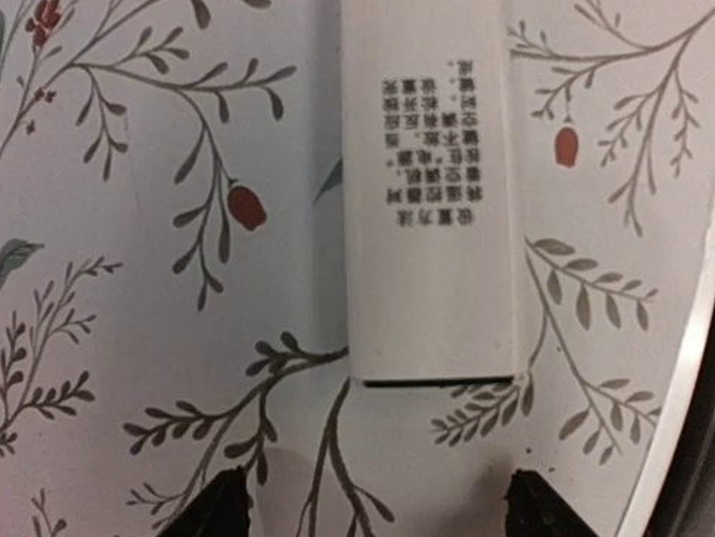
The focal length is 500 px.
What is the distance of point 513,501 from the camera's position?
0.087m

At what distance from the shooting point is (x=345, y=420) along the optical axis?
0.104 metres

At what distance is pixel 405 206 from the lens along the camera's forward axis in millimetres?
77

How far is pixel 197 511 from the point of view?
0.078 m

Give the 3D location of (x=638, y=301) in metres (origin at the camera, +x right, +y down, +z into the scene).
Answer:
(0.059, 0.008, 0.095)

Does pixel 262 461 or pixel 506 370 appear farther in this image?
pixel 262 461

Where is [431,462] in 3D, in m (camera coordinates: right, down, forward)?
(0.016, 0.042, 0.102)

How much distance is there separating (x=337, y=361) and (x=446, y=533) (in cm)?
4.7

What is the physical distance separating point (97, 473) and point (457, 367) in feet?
0.332

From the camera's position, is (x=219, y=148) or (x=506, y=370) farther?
(x=219, y=148)

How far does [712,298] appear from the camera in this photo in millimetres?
94

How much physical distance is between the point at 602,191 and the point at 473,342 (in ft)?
0.153

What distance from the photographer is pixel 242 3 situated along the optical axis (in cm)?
10.6

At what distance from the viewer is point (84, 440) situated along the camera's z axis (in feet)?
0.377

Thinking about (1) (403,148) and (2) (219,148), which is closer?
(1) (403,148)

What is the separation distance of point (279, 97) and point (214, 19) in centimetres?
2.8

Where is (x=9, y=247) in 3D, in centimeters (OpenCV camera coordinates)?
(-9.8, -0.5, 11.8)

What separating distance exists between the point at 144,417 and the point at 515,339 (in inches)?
3.48

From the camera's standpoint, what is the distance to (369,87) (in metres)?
0.077

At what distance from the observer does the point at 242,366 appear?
10.7cm

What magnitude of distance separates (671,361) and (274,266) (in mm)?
90
